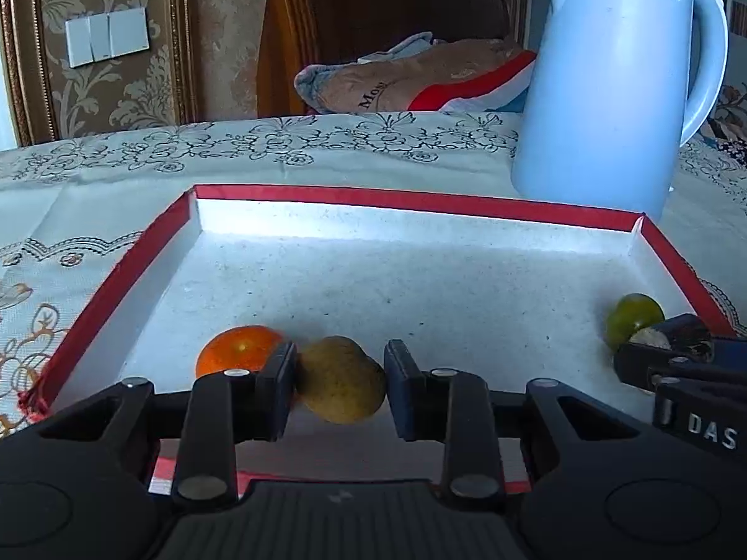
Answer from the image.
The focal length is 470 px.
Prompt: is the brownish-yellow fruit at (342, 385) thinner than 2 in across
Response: Yes.

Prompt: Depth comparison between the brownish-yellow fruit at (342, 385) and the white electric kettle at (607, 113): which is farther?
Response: The white electric kettle.

